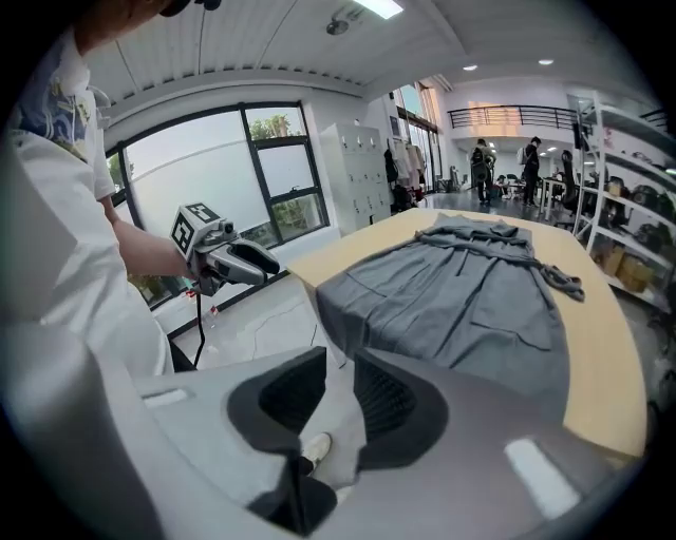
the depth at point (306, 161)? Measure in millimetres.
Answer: Around 2265 mm.
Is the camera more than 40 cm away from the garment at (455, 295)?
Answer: No.
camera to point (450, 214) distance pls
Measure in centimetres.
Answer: Around 78.7 cm.
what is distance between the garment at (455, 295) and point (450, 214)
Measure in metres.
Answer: Around 0.776 m.
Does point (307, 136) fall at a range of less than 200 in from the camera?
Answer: Yes.
